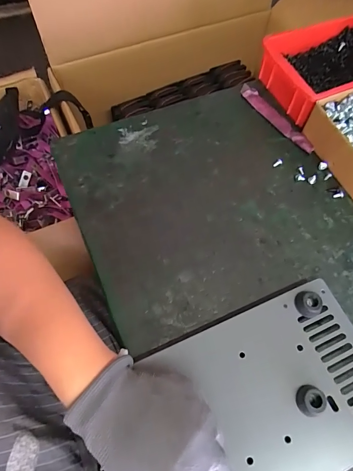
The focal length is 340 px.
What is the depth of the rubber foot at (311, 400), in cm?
29.4
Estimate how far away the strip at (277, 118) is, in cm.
47.7
